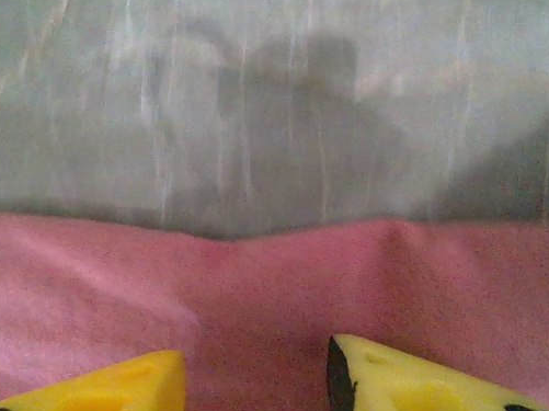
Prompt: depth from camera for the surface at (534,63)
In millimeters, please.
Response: around 85 millimeters

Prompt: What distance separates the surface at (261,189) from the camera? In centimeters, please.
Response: around 9.2 centimeters

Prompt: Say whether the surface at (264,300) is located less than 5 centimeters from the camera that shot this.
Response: no

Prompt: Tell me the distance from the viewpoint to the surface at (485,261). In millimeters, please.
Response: around 90 millimeters

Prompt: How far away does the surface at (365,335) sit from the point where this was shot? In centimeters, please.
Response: around 9.3 centimeters

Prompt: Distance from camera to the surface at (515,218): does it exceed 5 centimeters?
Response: yes

